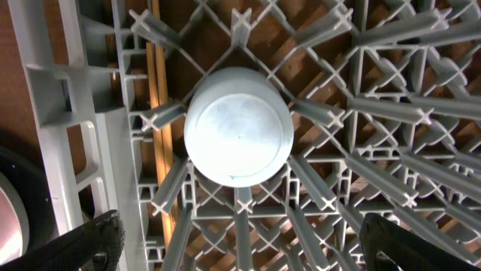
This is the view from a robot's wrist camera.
In this photo, which way should my eyes move to go from the gold utensil at (161, 84) to the light-blue cup at (239, 126), right or left?
right
Which way would a fan aimed from the gold utensil at (161, 84) at the light-blue cup at (239, 126) push the air, left or right as seen by the camera?
right
Sorting items by how far they are from the camera, farthest first, does the light-blue cup at (239, 126) come after the gold utensil at (161, 84)?
yes
Sorting the gold utensil at (161, 84) and the light-blue cup at (239, 126) by pixel row counted from the top, largest first, which ends up first in the list: the light-blue cup at (239, 126) or the gold utensil at (161, 84)?
the light-blue cup
